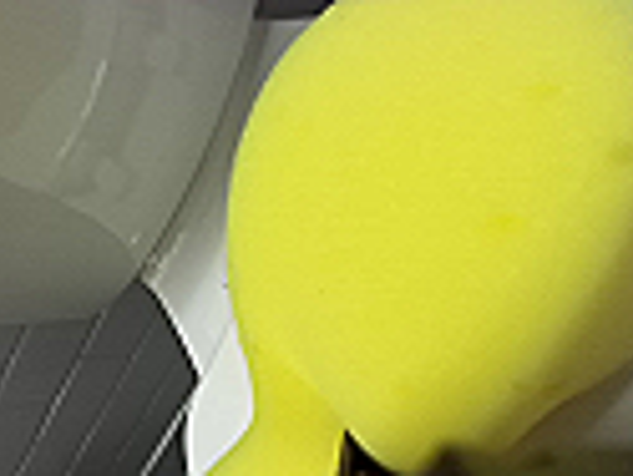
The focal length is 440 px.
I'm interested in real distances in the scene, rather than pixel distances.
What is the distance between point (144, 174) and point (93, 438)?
0.593 metres

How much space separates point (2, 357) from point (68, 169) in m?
0.393

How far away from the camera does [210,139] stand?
311 mm

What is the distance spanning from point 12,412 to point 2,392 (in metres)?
0.044

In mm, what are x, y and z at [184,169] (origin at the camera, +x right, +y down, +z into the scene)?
(-92, -48, 310)

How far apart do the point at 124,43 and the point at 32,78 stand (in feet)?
0.174

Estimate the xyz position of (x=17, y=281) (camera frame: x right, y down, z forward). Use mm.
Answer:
(-205, 30, 300)

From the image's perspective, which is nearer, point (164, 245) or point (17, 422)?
point (164, 245)

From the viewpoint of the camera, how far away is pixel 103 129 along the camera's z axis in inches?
10.66

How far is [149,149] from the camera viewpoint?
291 millimetres

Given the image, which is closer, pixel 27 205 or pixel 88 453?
pixel 27 205

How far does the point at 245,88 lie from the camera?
30.8 centimetres

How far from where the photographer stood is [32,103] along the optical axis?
24.3 centimetres

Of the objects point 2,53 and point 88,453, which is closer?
point 2,53

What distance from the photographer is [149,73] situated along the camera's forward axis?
27.0 cm

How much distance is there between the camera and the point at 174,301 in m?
0.327

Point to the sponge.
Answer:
(468,230)

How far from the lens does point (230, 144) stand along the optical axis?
310 millimetres
